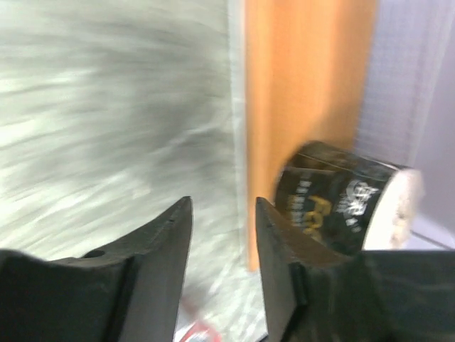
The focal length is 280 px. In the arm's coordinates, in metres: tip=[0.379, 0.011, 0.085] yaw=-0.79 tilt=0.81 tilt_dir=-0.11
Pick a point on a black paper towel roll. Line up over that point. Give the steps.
Black paper towel roll: pixel (352, 201)
Where the gripper would land: (161, 164)
Gap right in the picture ≈ 0.119 m
Gap up in the picture ≈ -0.035 m
Picture right, in the arm's axes = (cos(yaw), sin(yaw)) = (cos(-0.79), sin(-0.79)) = (0.704, -0.710)
Picture up, in the arm's axes = (-sin(yaw), cos(yaw)) = (0.710, 0.704)
Move = gap right × picture right + gap up × picture up = 0.119 × (0.704, -0.710) + (-0.035) × (0.710, 0.704) = (0.059, -0.109) m
Goal = tip + move = (0.379, 0.011) + (0.059, -0.109) = (0.438, -0.098) m
Distance to move = √(0.059² + (-0.109)²) = 0.124 m
Lined up already (within 0.02 m)? 0.124 ≥ 0.02, so no
